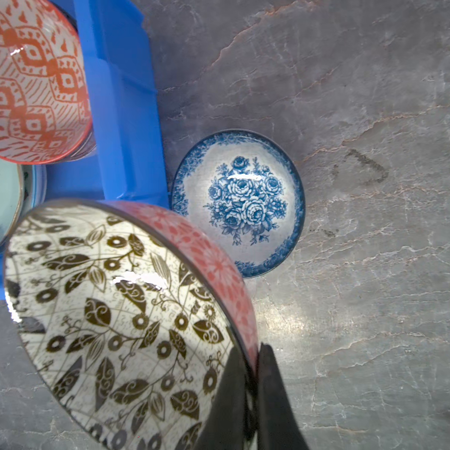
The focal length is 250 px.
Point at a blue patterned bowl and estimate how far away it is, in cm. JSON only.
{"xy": [238, 191], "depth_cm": 25.7}
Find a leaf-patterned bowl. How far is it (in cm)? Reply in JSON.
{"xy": [128, 300], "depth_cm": 14.6}
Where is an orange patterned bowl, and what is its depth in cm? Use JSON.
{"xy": [0, 49], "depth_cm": 21.2}
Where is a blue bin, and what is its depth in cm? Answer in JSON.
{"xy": [123, 174], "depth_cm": 18.2}
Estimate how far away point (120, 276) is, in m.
0.142
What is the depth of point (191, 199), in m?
0.242
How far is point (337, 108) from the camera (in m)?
0.234
